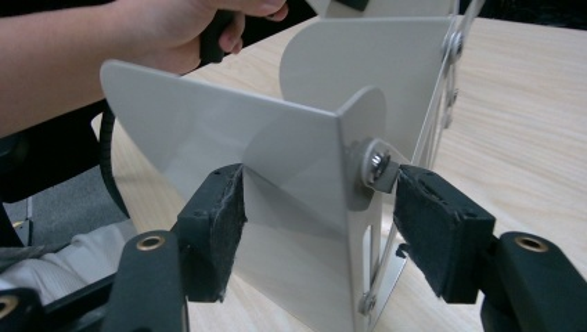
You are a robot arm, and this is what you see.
Q: How far off is the surface at column 413, row 269 from whoever took this picture?
A: 8.3 inches.
Q: does the surface at column 305, row 311 sit closer to the lens than the surface at column 39, row 184 does
A: yes
Q: I need to know if the surface at column 522, row 108 is closer than 20 inches to the camera.
A: yes
Q: Compute the depth of the surface at column 436, row 234 in camera coordinates.
A: 3.0 inches from the camera.
